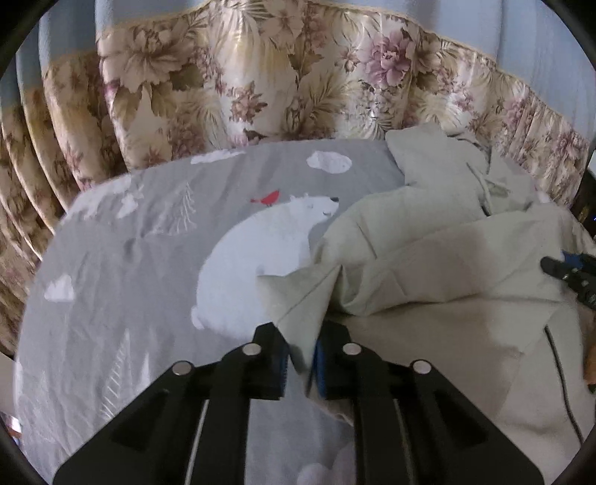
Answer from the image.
Operator: Guess how far the surface at (x=385, y=205) is from the lens.
Robot: 17.5 cm
Operator: Which of the surface at (x=259, y=345) and the surface at (x=422, y=252) is the camera farther from?
Robot: the surface at (x=422, y=252)
Operator: Distance of the surface at (x=404, y=275) from camera < 6 cm? (Y/N)
Robot: N
Operator: Which one is closer up, the surface at (x=317, y=308) or the surface at (x=334, y=80)?
Robot: the surface at (x=317, y=308)
Operator: What's the z-distance of the surface at (x=252, y=329) from the camera?
Robot: 14.2 cm
